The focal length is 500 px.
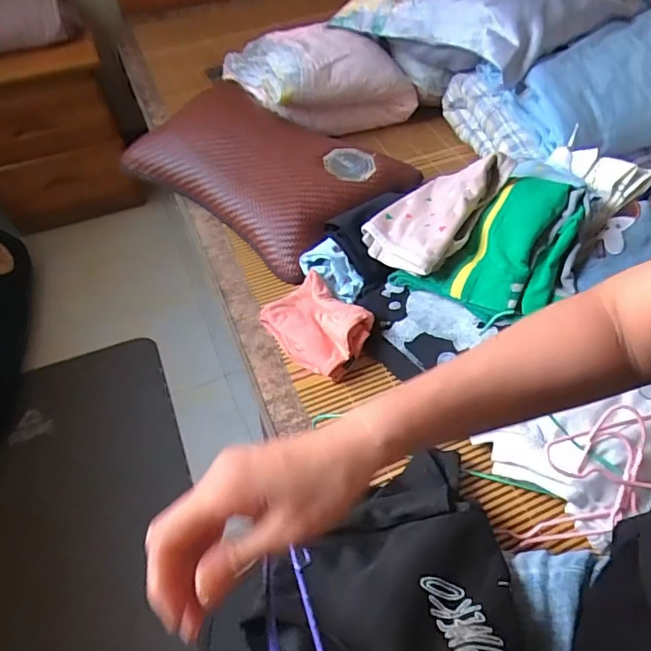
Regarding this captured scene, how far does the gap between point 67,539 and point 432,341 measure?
3.311ft

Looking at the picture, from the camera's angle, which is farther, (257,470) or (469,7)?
(469,7)

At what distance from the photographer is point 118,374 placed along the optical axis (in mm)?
1249

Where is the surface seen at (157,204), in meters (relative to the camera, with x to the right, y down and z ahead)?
(-0.483, -0.347, 1.441)

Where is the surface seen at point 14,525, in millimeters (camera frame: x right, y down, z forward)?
(-687, 443, 1109)

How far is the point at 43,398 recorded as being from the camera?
119.0cm

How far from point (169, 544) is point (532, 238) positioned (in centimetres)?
48.9

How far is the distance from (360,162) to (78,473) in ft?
3.194

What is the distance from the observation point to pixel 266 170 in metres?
0.809

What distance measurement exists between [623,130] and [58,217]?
4.723 feet

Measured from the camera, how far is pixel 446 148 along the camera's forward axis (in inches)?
37.73

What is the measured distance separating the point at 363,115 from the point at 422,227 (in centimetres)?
42.8

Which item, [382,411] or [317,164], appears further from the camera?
[317,164]

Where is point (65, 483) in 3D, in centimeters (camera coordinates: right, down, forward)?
(-61.3, 37.2, 118.2)

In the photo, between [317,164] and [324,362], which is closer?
[324,362]

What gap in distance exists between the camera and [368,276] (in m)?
0.709

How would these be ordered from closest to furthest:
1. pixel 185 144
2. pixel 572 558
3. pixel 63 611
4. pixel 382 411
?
pixel 382 411 < pixel 572 558 < pixel 185 144 < pixel 63 611

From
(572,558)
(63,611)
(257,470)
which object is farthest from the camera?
(63,611)

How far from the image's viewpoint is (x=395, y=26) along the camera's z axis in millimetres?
939

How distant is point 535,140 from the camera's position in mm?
795

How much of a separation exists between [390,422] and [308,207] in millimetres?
527

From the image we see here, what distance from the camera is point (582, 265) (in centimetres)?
56.9

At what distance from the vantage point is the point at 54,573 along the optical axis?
1.112 metres
